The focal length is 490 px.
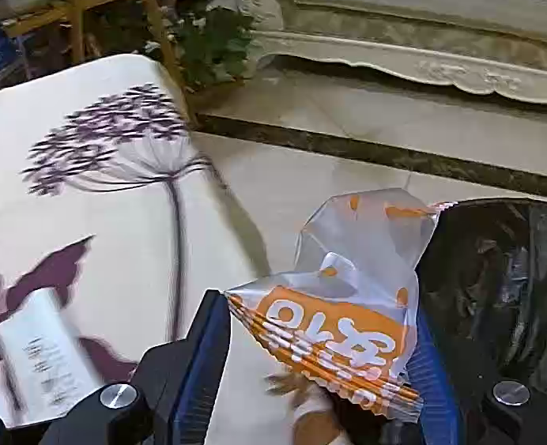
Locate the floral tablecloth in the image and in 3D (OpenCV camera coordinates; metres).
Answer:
[70, 158], at (-0.126, -0.037, 0.280)

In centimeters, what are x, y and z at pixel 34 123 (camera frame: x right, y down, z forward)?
(-17.7, -6.9, 32.0)

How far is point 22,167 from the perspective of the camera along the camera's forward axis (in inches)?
10.99

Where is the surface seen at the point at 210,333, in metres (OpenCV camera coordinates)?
(-0.014, 0.024, 0.103)

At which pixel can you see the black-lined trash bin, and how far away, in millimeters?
[513, 284], 320 millimeters

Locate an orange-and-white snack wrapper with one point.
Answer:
(347, 324)

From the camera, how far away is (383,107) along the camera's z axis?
147.2 centimetres

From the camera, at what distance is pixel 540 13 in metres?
1.13

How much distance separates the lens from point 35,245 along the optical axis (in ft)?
0.74

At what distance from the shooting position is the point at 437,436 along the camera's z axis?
0.256 feet

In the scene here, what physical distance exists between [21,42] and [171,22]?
0.49 meters

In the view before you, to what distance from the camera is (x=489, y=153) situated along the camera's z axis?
4.169ft

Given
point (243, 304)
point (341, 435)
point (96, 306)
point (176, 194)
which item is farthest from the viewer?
point (176, 194)

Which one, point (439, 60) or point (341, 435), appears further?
point (439, 60)

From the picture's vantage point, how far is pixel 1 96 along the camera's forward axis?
1.194 feet

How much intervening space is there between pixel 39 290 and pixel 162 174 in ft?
0.32

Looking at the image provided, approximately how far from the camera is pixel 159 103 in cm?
31.9

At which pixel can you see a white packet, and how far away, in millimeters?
(43, 356), 166 millimeters

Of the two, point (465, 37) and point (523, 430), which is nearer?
point (523, 430)

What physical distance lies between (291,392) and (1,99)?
348 millimetres

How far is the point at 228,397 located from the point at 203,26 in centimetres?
140.0
